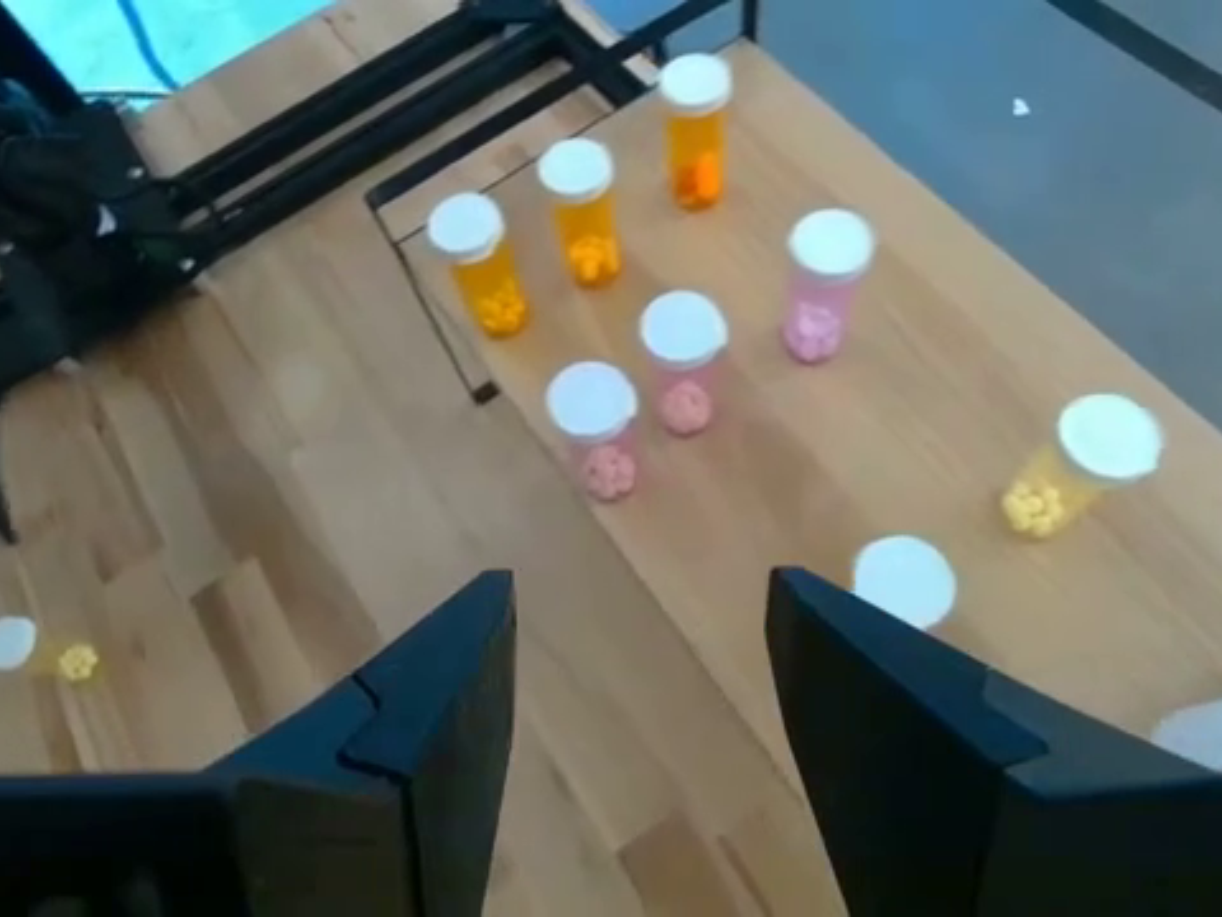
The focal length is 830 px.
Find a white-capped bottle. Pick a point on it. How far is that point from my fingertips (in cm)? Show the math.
Where the fingertips would meet: pixel (656, 599), depth: about 10.9 cm
White-capped bottle: pixel (905, 584), depth: about 22.3 cm
Forward = object depth - fingertip depth = 22.3 - 10.9 = 11.4 cm
Right of the fingertips: about 7.8 cm
Down from the fingertips: about 1.5 cm
Total distance = sqrt(forward^2 + right^2 + down^2) = sqrt(11.4^2 + 7.8^2 + 1.5^2) = 13.9 cm
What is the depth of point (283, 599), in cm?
47.1
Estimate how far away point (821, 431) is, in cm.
31.0
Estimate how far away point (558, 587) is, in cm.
45.4
